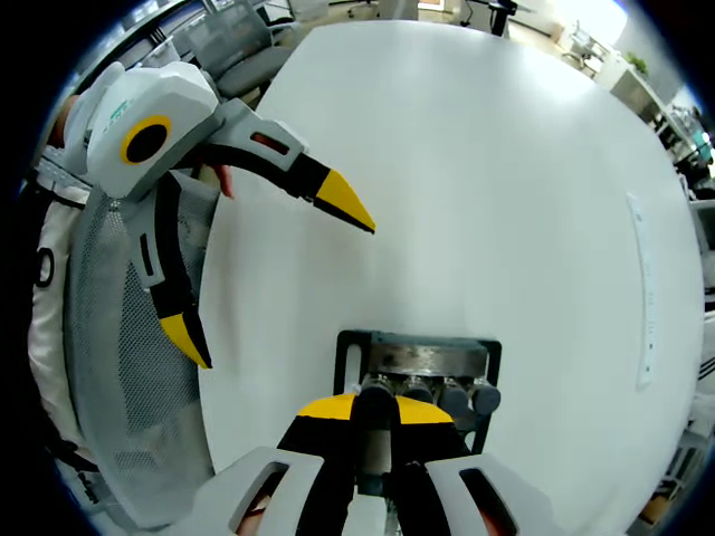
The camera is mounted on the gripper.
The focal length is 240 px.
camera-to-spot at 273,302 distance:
20.3 cm
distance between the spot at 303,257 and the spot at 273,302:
4.9 cm
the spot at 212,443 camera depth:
18.8 cm
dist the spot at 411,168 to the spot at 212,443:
38.2 cm
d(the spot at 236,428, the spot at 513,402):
28.0 cm
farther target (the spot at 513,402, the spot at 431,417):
the spot at 513,402
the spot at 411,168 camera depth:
21.1 cm
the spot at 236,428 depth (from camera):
18.9 cm
